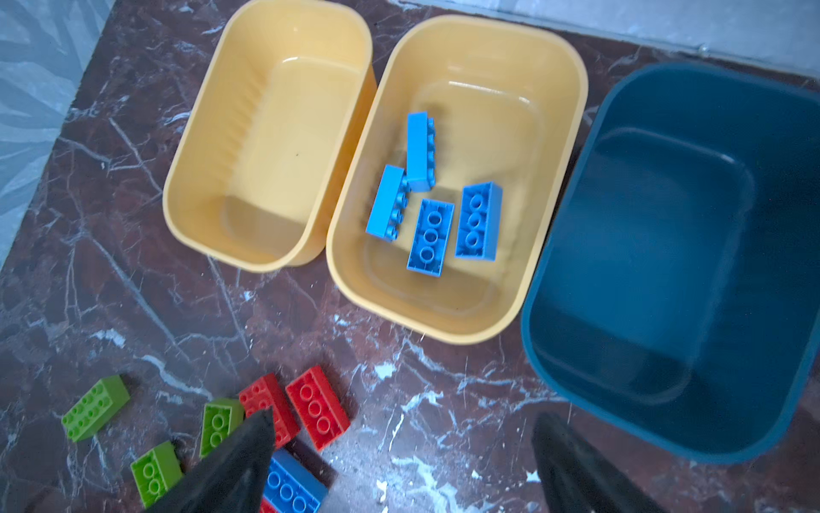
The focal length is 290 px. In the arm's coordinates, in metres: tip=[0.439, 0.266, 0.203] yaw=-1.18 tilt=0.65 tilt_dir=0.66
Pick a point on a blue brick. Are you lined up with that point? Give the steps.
Blue brick: at (385, 219)
Spot straight below the gripper: (435, 344)
Error right in the image ≈ -0.042 m
Error up in the image ≈ 0.109 m
Image right, in the arm's axes = (cos(yaw), sin(yaw)) = (cos(-1.18), sin(-1.18)) = (0.381, -0.925)
Image up, in the arm's axes = (-sin(yaw), cos(yaw)) = (0.925, 0.381)
Move = error right · image right + error up · image up = -0.042 · (0.381, -0.925) + 0.109 · (0.925, 0.381) = (0.085, 0.080) m
Goal = tip + move = (0.439, 0.266) + (0.085, 0.080) = (0.524, 0.346) m
Length of the move = √(0.085² + 0.080²) = 0.117 m
Lined up (within 0.02 m)? 0.117 ≥ 0.02, so no
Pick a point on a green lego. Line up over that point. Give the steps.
Green lego: at (95, 408)
Spot straight below the gripper: (435, 344)
Error right in the image ≈ -0.377 m
Error up in the image ≈ -0.068 m
Image right, in the arm's axes = (cos(yaw), sin(yaw)) = (cos(-1.18), sin(-1.18)) = (0.381, -0.925)
Image up, in the arm's axes = (-sin(yaw), cos(yaw)) = (0.925, 0.381)
Move = error right · image right + error up · image up = -0.377 · (0.381, -0.925) + (-0.068) · (0.925, 0.381) = (-0.207, 0.323) m
Goal = tip + move = (0.439, 0.266) + (-0.207, 0.323) = (0.232, 0.589) m
Length of the move = √((-0.207)² + 0.323²) = 0.384 m
Lined up already (within 0.02 m)? 0.384 ≥ 0.02, so no
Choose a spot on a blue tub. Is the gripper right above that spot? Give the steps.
Blue tub: at (670, 325)
Spot straight below the gripper: (435, 344)
Error right in the image ≈ 0.200 m
Error up in the image ≈ 0.018 m
Image right, in the arm's axes = (cos(yaw), sin(yaw)) = (cos(-1.18), sin(-1.18)) = (0.381, -0.925)
Image up, in the arm's axes = (-sin(yaw), cos(yaw)) = (0.925, 0.381)
Move = error right · image right + error up · image up = 0.200 · (0.381, -0.925) + 0.018 · (0.925, 0.381) = (0.093, -0.178) m
Goal = tip + move = (0.439, 0.266) + (0.093, -0.178) = (0.532, 0.088) m
Length of the move = √(0.093² + (-0.178)²) = 0.201 m
Lined up (within 0.02 m)? 0.201 ≥ 0.02, so no
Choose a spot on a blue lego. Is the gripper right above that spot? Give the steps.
Blue lego: at (428, 250)
Spot straight below the gripper: (435, 344)
Error right in the image ≈ -0.003 m
Error up in the image ≈ 0.084 m
Image right, in the arm's axes = (cos(yaw), sin(yaw)) = (cos(-1.18), sin(-1.18)) = (0.381, -0.925)
Image up, in the arm's axes = (-sin(yaw), cos(yaw)) = (0.925, 0.381)
Move = error right · image right + error up · image up = -0.003 · (0.381, -0.925) + 0.084 · (0.925, 0.381) = (0.077, 0.035) m
Goal = tip + move = (0.439, 0.266) + (0.077, 0.035) = (0.516, 0.301) m
Length of the move = √(0.077² + 0.035²) = 0.085 m
Lined up (within 0.02 m)? 0.085 ≥ 0.02, so no
